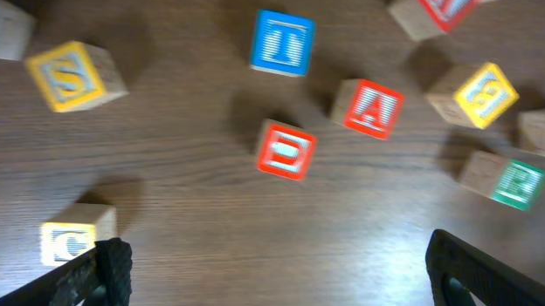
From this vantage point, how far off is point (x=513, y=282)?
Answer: 62 millimeters
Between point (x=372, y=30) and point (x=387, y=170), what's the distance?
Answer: 101 millimeters
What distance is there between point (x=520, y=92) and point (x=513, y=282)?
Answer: 212 millimeters
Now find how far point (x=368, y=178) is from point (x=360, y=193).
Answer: 13 millimeters
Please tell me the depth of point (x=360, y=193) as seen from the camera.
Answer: 217 millimeters
